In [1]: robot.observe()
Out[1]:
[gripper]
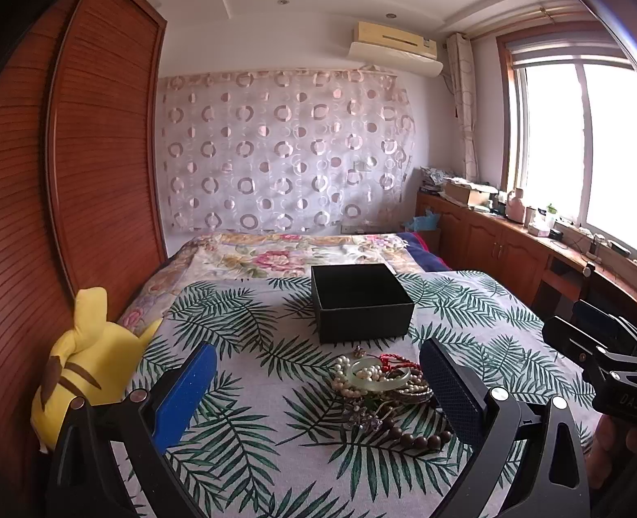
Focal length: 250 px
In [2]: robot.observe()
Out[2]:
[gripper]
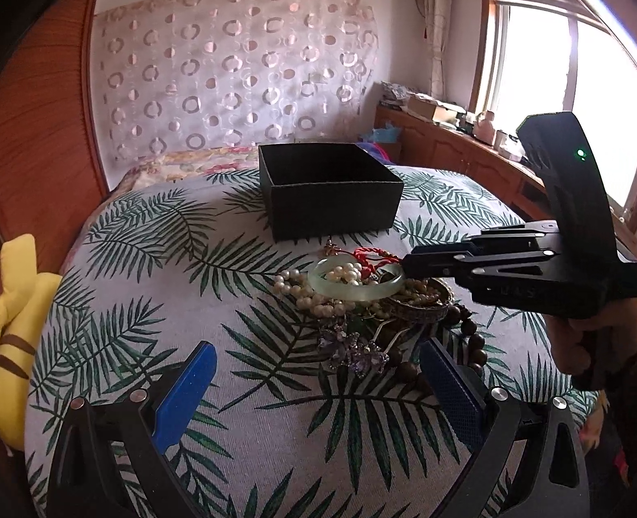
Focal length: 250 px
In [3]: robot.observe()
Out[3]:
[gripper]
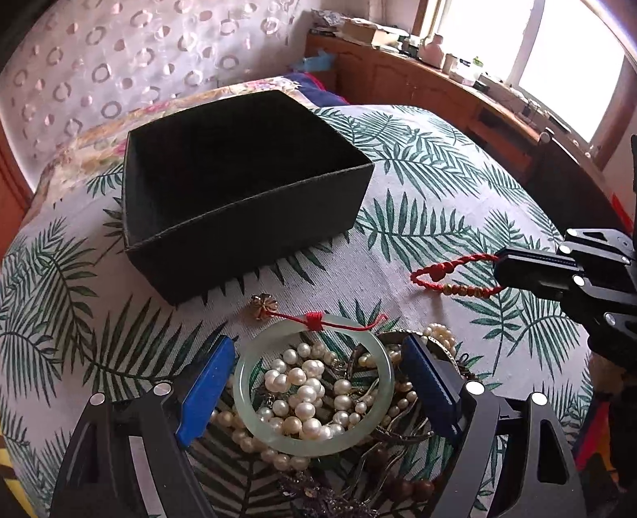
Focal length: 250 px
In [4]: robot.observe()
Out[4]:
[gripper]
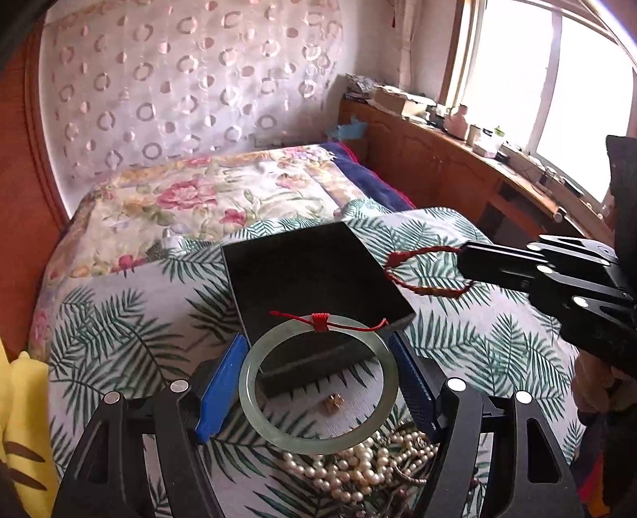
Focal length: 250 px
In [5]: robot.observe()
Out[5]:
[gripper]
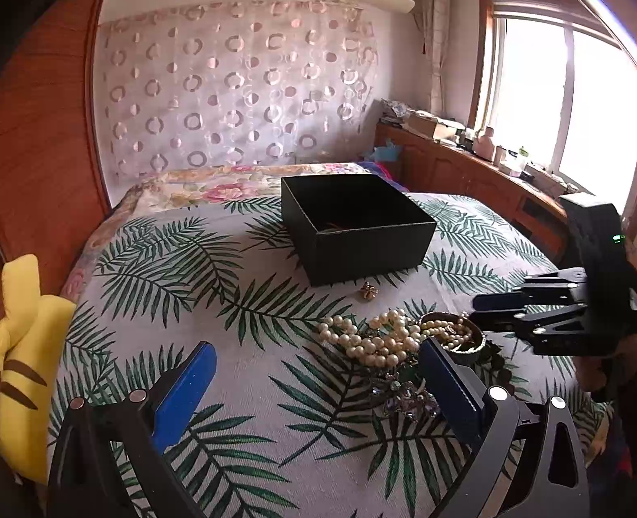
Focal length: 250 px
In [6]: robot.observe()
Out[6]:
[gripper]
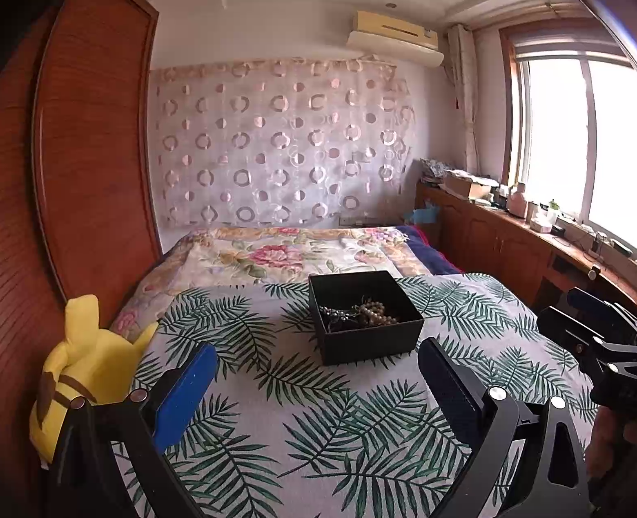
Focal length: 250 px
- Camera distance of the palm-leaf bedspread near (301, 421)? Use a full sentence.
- The palm-leaf bedspread near (301, 421) sits 21.8 cm from the camera.
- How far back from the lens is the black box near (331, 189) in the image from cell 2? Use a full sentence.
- The black box near (331, 189) in the image from cell 2 appears at a camera distance of 20.5 cm.
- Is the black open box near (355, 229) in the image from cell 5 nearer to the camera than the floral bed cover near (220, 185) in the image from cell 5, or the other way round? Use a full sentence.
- Depth-wise, of the floral bed cover near (220, 185) in the image from cell 5 and the black open box near (355, 229) in the image from cell 5, the nearer is the black open box.
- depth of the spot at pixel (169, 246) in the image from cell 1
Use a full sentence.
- The scene depth at the spot at pixel (169, 246) in the image from cell 1 is 210.9 cm.
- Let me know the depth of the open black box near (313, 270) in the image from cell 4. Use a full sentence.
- The open black box near (313, 270) in the image from cell 4 is at a depth of 26.9 cm.
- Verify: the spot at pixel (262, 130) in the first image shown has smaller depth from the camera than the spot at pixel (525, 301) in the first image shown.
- no
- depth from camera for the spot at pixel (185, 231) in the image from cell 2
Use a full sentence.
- From the lens, the spot at pixel (185, 231) in the image from cell 2 is about 23.7 cm away.
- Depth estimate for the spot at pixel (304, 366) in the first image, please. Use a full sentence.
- The spot at pixel (304, 366) in the first image lies at roughly 28.4 cm from the camera.
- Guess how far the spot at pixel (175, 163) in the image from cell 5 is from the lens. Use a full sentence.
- From the lens, the spot at pixel (175, 163) in the image from cell 5 is about 171.0 cm away.
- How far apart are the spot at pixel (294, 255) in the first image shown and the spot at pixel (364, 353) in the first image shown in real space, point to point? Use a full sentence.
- The distance from the spot at pixel (294, 255) in the first image shown to the spot at pixel (364, 353) in the first image shown is 106.7 cm.
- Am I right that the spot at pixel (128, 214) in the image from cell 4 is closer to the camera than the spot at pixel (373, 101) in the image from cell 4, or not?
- yes
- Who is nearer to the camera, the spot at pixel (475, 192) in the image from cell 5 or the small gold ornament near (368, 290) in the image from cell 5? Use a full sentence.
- From the camera's viewpoint, the closer of the spot at pixel (475, 192) in the image from cell 5 and the small gold ornament near (368, 290) in the image from cell 5 is the small gold ornament near (368, 290) in the image from cell 5.
